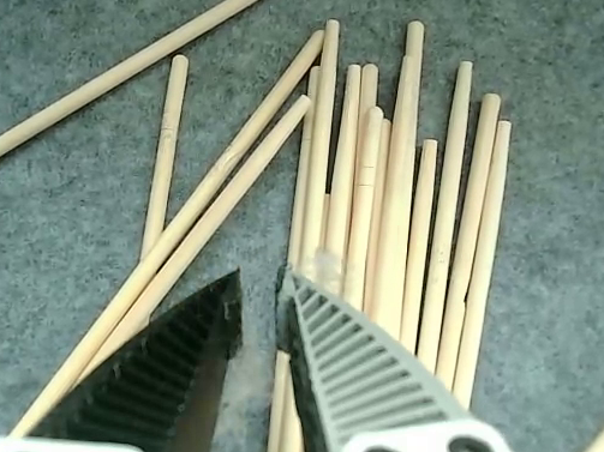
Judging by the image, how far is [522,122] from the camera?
0.181m

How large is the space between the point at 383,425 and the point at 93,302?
11.0 cm

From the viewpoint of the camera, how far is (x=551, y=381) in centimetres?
17.5

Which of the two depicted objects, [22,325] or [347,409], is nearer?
[347,409]

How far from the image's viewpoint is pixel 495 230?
0.173m

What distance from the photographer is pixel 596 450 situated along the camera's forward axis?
0.173 metres

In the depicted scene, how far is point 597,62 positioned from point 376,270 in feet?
0.338

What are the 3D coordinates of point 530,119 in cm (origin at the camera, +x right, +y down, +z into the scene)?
(7.3, -3.5, 18.1)

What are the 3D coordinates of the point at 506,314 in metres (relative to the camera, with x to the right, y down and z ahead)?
(0.062, 0.027, 0.175)

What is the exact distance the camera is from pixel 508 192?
17.9 cm

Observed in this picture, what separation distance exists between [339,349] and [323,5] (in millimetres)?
123

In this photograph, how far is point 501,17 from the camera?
7.23 inches

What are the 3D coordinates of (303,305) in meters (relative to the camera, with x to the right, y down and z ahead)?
(0.000, 0.016, 0.114)

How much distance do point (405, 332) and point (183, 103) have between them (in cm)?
9.7

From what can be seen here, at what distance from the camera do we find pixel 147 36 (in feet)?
0.557

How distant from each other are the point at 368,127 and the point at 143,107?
7.0 centimetres

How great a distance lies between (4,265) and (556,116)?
17.9 cm

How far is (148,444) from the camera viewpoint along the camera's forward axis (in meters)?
0.081

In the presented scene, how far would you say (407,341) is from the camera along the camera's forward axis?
165 mm

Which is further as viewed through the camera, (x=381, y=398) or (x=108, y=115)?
(x=108, y=115)
